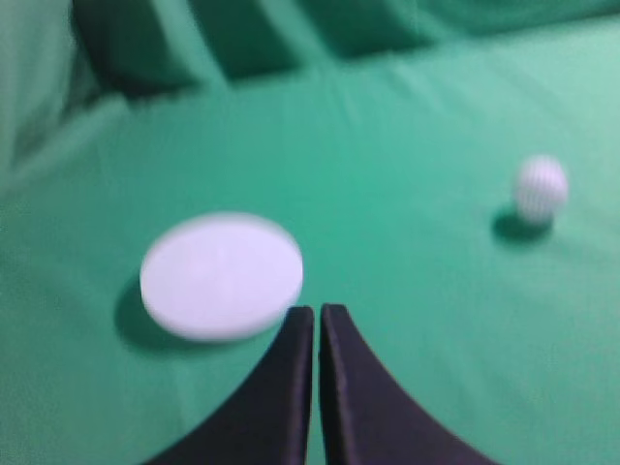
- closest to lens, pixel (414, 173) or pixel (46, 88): pixel (414, 173)
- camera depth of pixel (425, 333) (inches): 11.7
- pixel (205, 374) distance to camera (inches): 11.5
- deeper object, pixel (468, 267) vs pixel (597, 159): pixel (597, 159)
